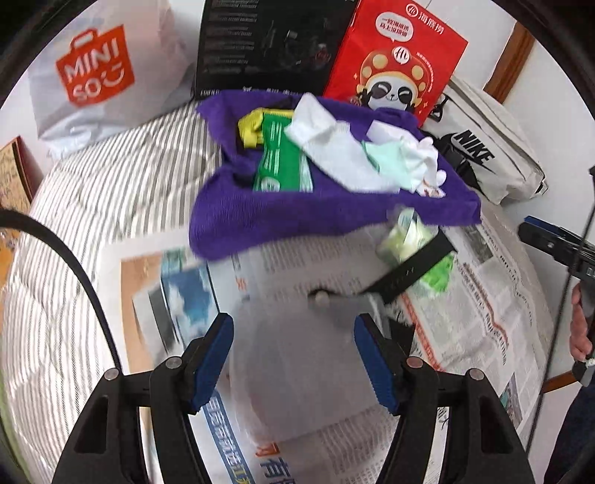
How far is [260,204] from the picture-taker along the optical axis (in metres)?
0.147

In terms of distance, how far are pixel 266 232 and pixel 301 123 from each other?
0.386 feet

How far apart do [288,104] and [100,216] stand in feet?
0.842

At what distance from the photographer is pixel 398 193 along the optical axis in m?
0.188

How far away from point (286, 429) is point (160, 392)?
0.090 meters

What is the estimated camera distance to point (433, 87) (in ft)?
0.927

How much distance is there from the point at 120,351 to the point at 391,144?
351 millimetres

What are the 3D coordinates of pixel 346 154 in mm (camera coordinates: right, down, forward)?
(55, -108, 216)

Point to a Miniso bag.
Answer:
(97, 71)

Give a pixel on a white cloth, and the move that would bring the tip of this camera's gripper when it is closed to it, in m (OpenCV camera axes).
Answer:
(335,153), offset (0.042, -0.142, 0.082)

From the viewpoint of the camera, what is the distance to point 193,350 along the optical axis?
0.079 m

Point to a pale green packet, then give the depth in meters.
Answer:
(409, 238), 0.183 meters

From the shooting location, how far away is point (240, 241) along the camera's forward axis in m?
0.159

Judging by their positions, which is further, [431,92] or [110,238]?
[431,92]

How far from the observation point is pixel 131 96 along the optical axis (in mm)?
169

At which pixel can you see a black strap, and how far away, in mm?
[409,272], 172 mm

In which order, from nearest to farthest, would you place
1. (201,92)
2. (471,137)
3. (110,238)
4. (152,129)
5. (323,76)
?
(110,238) < (152,129) < (201,92) < (323,76) < (471,137)

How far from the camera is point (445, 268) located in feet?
0.581

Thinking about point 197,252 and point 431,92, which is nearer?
point 197,252

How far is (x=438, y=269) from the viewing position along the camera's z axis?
176 millimetres

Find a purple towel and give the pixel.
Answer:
(260, 220)

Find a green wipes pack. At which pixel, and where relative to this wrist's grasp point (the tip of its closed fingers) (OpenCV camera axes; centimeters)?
(281,164), offset (-1.1, -12.1, 6.6)

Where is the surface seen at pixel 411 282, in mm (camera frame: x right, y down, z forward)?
(97, 19, 170)
